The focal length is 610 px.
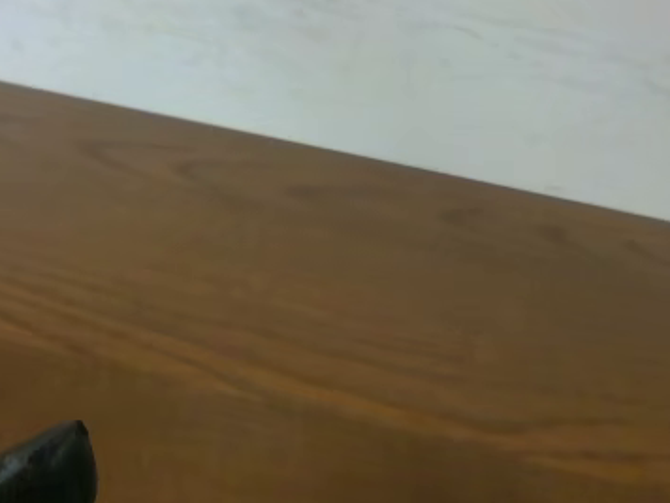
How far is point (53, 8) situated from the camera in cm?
61.6

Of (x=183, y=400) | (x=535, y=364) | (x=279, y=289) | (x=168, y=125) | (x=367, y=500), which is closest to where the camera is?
(x=367, y=500)

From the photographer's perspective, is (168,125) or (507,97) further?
(168,125)

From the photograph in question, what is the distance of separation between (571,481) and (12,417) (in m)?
0.278

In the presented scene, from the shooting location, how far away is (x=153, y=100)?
2.104 ft

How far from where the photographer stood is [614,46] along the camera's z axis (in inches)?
20.34

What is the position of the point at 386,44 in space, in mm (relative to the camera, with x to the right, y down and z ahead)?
(49, -192, 561)

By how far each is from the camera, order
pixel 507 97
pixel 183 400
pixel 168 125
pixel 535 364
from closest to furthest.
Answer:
pixel 183 400, pixel 535 364, pixel 507 97, pixel 168 125

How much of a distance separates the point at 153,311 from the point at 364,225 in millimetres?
191

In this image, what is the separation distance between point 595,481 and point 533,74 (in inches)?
14.63

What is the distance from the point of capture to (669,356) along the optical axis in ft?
1.315

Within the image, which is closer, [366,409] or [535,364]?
[366,409]

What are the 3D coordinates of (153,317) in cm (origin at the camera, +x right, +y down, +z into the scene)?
(-10.8, 4.0, 37.8)

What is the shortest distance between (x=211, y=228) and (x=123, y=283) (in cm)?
8.9

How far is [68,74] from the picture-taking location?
0.647 metres

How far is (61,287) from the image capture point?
0.393 meters

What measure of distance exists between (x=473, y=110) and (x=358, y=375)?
32.3cm

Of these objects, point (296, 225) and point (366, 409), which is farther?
point (296, 225)

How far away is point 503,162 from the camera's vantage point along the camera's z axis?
0.591 metres

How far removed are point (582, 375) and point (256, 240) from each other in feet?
0.814

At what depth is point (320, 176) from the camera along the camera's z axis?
0.570 metres

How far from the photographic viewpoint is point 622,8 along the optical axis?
501 mm

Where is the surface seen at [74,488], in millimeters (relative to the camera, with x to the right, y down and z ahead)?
(-38, 35, 94)
